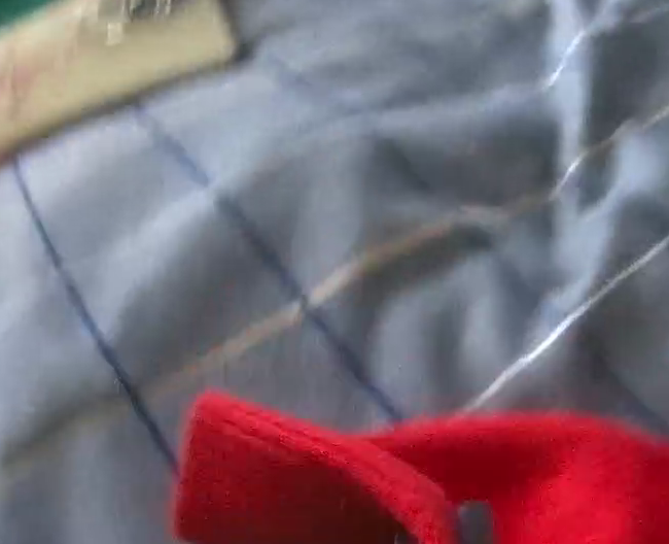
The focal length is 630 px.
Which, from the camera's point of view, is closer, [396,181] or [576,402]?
[576,402]

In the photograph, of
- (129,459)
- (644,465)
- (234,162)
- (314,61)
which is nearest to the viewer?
(644,465)

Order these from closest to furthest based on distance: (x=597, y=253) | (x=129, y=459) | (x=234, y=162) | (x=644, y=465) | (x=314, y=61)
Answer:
1. (x=644, y=465)
2. (x=129, y=459)
3. (x=597, y=253)
4. (x=234, y=162)
5. (x=314, y=61)

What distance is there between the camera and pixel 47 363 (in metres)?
0.166

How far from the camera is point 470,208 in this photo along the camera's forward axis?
19.1 cm

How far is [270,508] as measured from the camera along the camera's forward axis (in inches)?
5.04

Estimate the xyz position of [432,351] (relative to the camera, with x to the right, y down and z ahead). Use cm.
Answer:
(2.5, 2.1, 16.3)

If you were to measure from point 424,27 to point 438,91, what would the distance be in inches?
1.96

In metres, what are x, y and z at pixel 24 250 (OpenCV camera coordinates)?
(-0.105, -0.010, 0.197)

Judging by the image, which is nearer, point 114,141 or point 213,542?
point 213,542

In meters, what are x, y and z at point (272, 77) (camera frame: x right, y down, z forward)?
(-0.026, -0.075, 0.240)

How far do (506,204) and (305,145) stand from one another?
0.226 ft

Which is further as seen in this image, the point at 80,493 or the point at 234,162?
the point at 234,162

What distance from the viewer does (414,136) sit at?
0.695ft

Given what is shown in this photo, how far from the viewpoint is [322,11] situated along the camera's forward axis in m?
0.272

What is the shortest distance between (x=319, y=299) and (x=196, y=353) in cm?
3.7

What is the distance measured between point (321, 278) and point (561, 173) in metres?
0.089

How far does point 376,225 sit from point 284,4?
147mm

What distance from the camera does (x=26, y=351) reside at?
0.559 ft

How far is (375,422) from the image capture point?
0.153 m

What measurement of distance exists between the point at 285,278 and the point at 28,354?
7.9cm

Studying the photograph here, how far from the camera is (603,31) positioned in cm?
25.5

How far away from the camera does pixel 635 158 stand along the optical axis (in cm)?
20.6
